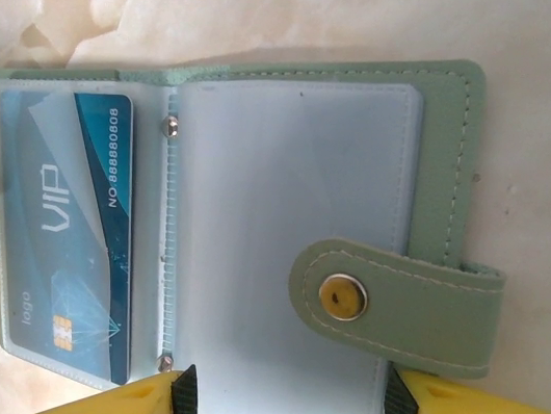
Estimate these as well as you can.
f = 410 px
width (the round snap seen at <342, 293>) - 1.1 centimeters
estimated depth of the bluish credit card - 11.8 centimeters
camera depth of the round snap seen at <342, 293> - 9.0 centimeters
